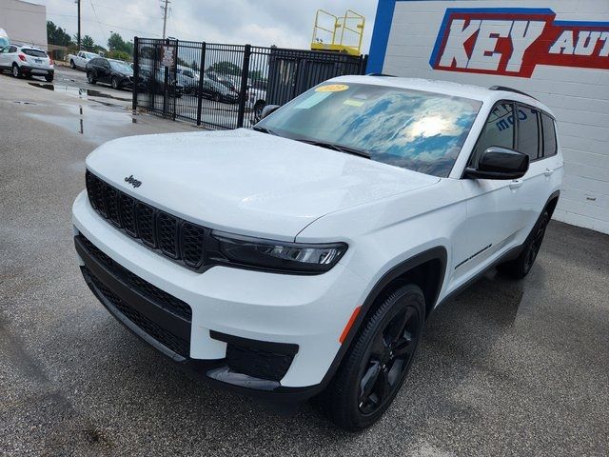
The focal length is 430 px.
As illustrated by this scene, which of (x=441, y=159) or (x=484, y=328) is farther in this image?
(x=484, y=328)

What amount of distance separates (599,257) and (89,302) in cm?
685

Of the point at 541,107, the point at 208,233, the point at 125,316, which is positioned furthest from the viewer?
the point at 541,107

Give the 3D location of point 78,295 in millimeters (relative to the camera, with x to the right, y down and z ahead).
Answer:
(-1709, 507, 3275)

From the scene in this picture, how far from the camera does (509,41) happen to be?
8773 millimetres

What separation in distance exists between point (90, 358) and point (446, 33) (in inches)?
383

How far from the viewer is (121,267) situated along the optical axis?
6.81 ft

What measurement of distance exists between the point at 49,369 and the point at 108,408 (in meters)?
0.51

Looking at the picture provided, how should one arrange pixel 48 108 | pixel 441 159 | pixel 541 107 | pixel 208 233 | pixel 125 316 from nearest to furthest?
pixel 208 233 < pixel 125 316 < pixel 441 159 < pixel 541 107 < pixel 48 108

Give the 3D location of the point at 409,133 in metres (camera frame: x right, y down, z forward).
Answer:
(0.69, -0.62, 2.82)

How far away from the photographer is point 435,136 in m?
2.76

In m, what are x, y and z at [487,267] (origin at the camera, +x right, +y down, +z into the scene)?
(1.47, 0.31, 3.49)

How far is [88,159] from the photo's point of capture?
100 inches

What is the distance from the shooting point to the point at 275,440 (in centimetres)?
218

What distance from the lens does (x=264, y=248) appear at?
5.52ft

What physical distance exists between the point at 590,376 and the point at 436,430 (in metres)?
1.60

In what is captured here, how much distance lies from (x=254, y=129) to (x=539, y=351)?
2.86 metres

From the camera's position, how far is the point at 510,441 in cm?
241

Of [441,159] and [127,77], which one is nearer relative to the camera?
[441,159]

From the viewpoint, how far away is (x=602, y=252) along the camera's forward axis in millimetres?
6801

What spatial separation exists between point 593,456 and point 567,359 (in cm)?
112

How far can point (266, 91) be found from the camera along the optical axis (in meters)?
12.5

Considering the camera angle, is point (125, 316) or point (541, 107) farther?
point (541, 107)
